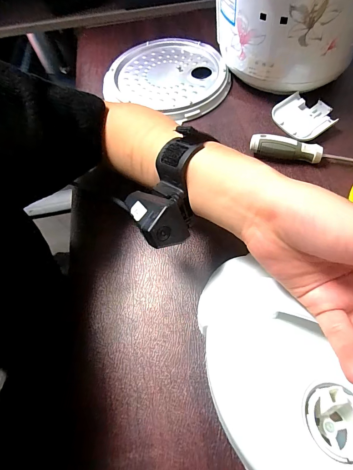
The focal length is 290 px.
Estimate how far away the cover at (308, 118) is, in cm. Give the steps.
Opposite edges: (285, 133), (325, 103)
Physical size ≈ 7.0 cm
Apparent size = √((325 - 285)² + (133 - 103)²) = 50 px
Depth = focal length × physical size / apparent size = 290 × 7.0 / 50 = 40.6 cm
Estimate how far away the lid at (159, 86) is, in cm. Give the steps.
Opposite edges: (102, 83), (231, 82)
Physical size ≈ 20.5 cm
Apparent size = √((231 - 102)² + (83 - 82)²) = 129 px
Depth = focal length × physical size / apparent size = 290 × 20.5 / 129 = 46.1 cm
